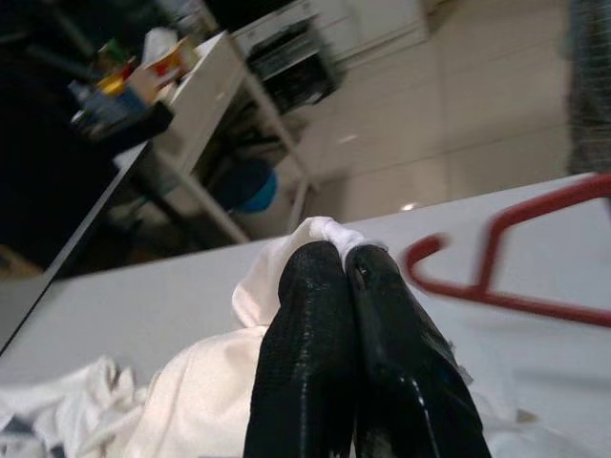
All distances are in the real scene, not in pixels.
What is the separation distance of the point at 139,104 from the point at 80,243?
422 millimetres

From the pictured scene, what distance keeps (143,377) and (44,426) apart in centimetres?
11.1

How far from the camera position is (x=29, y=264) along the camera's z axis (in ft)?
2.329

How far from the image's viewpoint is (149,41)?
116.8 centimetres

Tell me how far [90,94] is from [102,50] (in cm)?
12.7

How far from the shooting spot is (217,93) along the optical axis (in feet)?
3.928

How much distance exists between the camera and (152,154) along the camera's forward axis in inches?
38.19

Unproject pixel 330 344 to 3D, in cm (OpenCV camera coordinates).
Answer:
(0.4, 1.8, 6.1)

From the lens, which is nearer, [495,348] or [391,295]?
[391,295]

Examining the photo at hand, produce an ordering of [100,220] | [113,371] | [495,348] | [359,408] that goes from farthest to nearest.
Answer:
1. [100,220]
2. [113,371]
3. [495,348]
4. [359,408]

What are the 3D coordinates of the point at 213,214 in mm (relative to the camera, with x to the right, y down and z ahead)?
(-269, -42, 1120)

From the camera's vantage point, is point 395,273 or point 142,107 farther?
point 142,107

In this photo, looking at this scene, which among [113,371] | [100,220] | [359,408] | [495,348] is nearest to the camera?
[359,408]

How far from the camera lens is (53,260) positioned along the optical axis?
0.742 m

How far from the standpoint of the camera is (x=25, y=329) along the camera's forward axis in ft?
2.032

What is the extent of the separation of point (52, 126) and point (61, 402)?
0.619 metres

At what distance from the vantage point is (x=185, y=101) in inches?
42.34

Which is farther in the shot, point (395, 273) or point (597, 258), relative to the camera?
point (597, 258)

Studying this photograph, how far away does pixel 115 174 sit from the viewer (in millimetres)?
884

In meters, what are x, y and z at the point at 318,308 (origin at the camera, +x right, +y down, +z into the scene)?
(0.002, 0.014, 0.066)

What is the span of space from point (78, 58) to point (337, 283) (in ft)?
3.820

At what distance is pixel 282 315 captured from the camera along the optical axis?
6.9cm
